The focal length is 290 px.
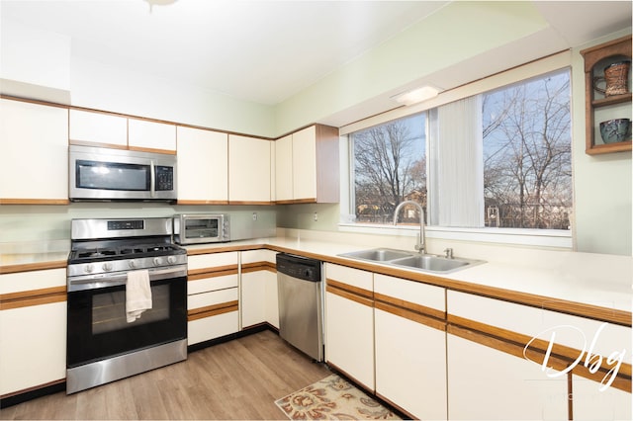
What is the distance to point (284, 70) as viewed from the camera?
8.91ft

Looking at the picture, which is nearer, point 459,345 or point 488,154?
point 459,345

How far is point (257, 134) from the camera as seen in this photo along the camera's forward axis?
3.54 metres

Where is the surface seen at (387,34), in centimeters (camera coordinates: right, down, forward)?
(51, -128, 212)

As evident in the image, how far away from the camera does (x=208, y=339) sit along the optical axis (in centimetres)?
265

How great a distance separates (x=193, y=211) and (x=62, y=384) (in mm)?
1739

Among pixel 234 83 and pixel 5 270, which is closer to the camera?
pixel 5 270

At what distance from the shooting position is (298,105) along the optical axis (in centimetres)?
322

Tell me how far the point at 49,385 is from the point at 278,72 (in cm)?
298

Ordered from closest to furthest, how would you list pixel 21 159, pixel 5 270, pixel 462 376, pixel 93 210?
pixel 462 376 < pixel 5 270 < pixel 21 159 < pixel 93 210

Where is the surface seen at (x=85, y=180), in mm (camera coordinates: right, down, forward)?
(-1900, -248, 2410)

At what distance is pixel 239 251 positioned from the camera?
9.39ft

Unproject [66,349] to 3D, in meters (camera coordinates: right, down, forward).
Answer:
(-1.72, 0.96, 2.02)

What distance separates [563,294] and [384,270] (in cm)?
84

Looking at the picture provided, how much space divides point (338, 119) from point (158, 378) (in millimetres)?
2660

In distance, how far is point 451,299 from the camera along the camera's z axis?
4.78 ft

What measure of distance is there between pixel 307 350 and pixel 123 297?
1.47 metres

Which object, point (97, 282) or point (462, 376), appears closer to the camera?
point (462, 376)

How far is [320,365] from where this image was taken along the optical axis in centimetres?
237

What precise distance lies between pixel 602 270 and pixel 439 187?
1112 millimetres

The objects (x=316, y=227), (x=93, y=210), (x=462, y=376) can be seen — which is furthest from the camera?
(x=316, y=227)

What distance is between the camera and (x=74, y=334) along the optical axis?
203 centimetres

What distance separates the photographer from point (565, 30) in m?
1.42
